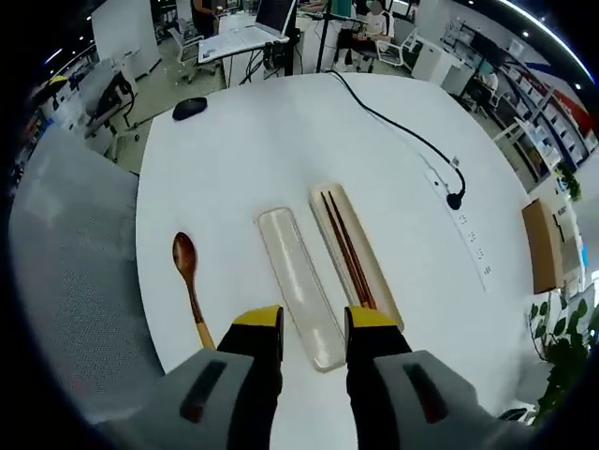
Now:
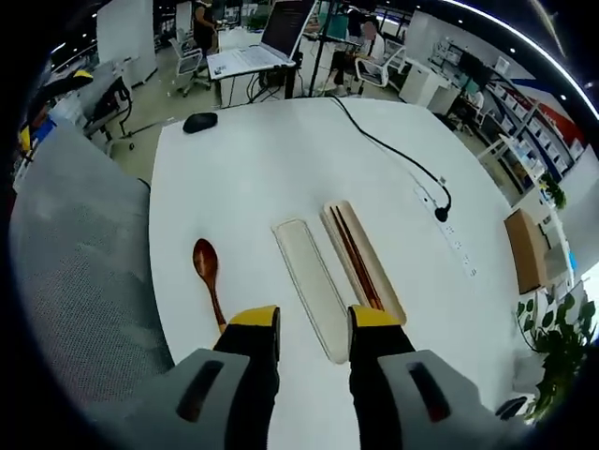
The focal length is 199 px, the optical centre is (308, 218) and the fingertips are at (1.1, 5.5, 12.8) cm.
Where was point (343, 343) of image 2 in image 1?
[328, 345]
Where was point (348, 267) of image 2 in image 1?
[338, 262]
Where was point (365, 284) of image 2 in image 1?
[357, 281]
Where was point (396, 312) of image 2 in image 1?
[391, 312]
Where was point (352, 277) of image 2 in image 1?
[342, 273]
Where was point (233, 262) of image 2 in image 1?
[212, 256]
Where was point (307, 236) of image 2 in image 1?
[292, 226]
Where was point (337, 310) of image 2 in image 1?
[322, 309]
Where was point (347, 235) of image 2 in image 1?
[340, 225]
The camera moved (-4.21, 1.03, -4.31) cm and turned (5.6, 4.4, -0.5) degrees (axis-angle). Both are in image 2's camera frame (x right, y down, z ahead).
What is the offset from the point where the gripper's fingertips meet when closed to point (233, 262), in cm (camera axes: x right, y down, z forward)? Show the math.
Same point in image 1: (212, 256)
Lens distortion: too large to triangulate
Depth ≈ 28.1 cm
Right of the camera ≈ -11.5 cm
Down from the camera ≈ 6.6 cm
Offset = (right, down, depth) - fingertips = (-11.5, 6.6, 28.1) - (1.1, 5.5, 12.8) = (-12.6, 1.1, 15.3) cm
Would closing now pinch that exact spot? no
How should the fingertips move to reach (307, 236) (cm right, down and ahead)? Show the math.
Same point in image 1: (292, 226)
Lens distortion: small
With the camera's turn undone = (292, 226) rotated by (-5.6, -4.4, 0.5) degrees = (276, 246)
Disparity in x = 276 - 307 = -31 px
Pixels from centre = 276 - 308 = -32 px
Depth = (focal length × move right - pixels from centre × move ahead) / disparity = (199 × (-4.21) - (-32) × (-4.31)) / (-31) = (-837.79 - 137.92) / (-31) = -975.71 / (-31) = 31.5 cm
Right of the camera = (x - centre x) × depth / focal length = (307 - 308) × 31.5 / 199 = -0.2 cm
Down from the camera = (y - centre y) × depth / focal length = (236 - 218) × 31.5 / 199 = 2.8 cm
Offset = (right, down, depth) - fingertips = (-0.2, 2.8, 31.5) - (1.1, 5.5, 12.8) = (-1.3, -2.7, 18.7) cm
Would closing now pinch that exact spot? no
